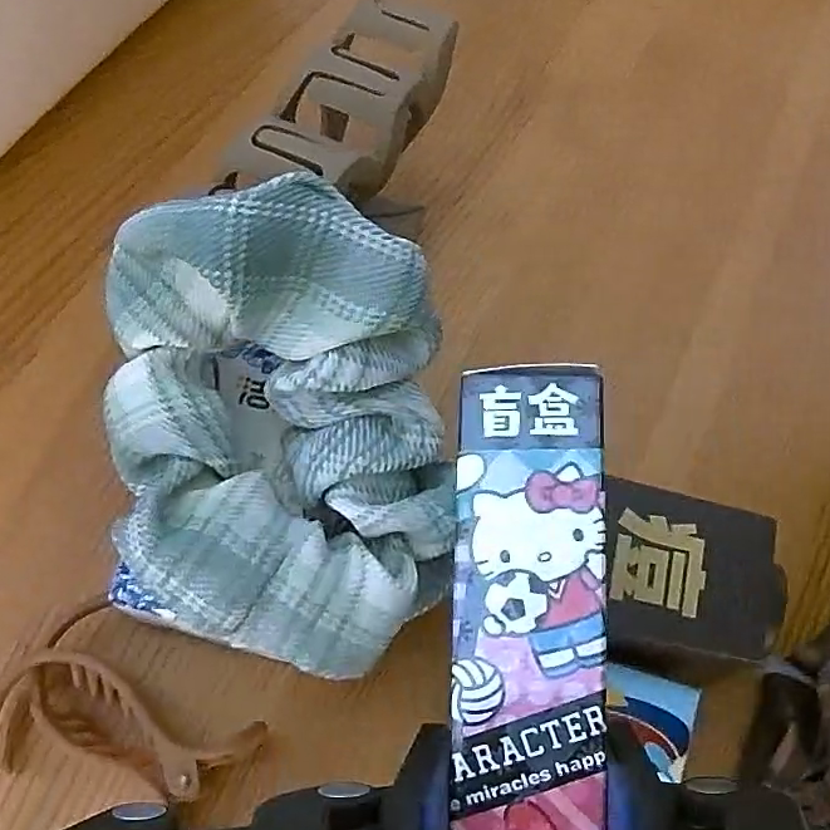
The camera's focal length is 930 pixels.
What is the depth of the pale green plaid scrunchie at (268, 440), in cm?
14.7
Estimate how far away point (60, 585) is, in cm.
18.0
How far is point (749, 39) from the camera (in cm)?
27.2
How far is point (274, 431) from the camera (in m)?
0.154
